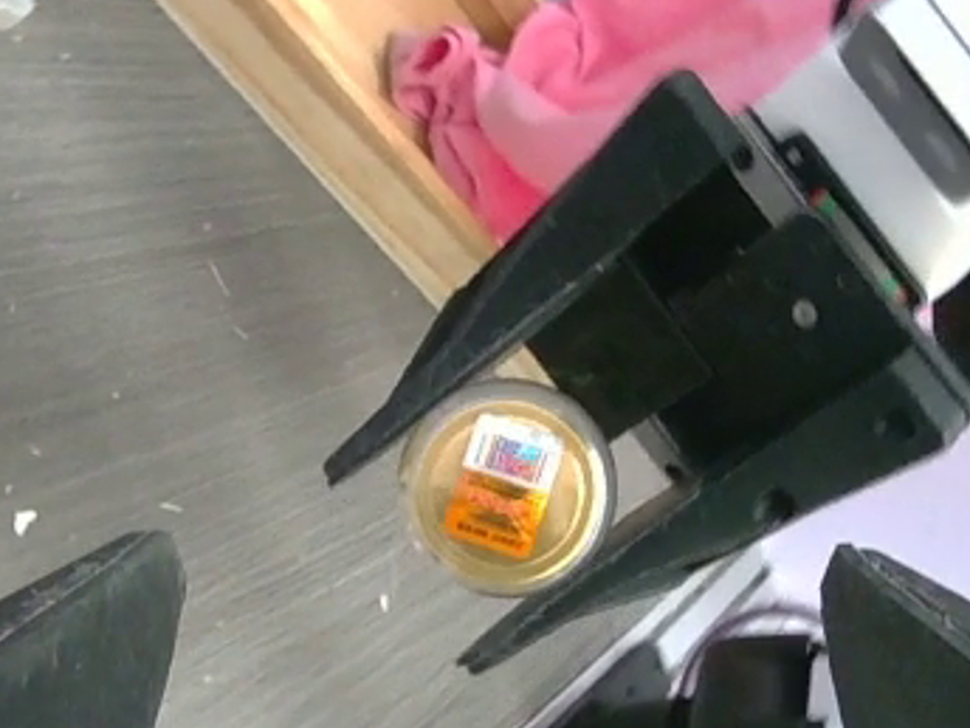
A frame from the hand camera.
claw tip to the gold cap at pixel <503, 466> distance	2.8 in
